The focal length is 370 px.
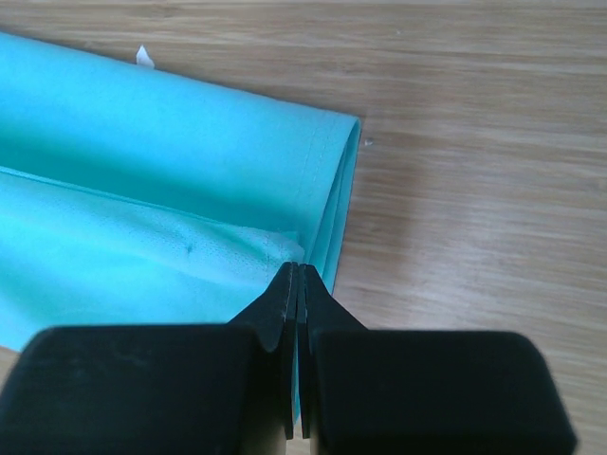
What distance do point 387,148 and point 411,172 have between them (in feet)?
0.05

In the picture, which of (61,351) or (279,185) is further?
(279,185)

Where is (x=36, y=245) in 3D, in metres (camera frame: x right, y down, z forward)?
(-0.142, 0.010, 0.195)

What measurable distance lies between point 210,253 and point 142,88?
0.284 ft

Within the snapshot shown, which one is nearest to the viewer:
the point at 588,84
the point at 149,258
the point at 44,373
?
the point at 44,373

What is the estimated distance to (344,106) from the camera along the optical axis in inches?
6.54

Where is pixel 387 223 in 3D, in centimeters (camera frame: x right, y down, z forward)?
(3.8, -0.2, 17.3)

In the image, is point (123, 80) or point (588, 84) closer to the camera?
point (588, 84)

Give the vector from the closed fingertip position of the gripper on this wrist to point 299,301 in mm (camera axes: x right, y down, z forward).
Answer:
(1, 2, -48)

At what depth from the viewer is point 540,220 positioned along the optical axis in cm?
15.7

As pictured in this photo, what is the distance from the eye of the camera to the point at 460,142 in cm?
15.8

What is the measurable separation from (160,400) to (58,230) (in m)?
0.19

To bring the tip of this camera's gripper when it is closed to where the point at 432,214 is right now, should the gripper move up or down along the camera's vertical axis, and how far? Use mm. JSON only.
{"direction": "up", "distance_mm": 24}

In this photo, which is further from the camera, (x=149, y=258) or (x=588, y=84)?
(x=149, y=258)

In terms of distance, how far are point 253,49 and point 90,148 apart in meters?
0.10

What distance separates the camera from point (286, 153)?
0.17 meters

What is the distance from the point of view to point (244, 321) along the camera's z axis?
0.281 feet

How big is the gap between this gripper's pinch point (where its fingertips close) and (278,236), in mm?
19

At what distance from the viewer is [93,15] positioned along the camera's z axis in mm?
185

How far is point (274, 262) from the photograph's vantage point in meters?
0.16

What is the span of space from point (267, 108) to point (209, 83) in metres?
0.03

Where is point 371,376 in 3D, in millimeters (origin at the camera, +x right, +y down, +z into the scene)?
(6, 13, 32)

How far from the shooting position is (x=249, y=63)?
0.563 ft

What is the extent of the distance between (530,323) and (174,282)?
0.555 ft

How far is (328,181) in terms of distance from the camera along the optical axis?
162 mm

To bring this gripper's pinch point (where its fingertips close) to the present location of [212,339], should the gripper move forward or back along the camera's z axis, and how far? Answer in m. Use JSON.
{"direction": "back", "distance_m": 0.115}

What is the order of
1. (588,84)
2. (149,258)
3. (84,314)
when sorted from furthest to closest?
(84,314), (149,258), (588,84)
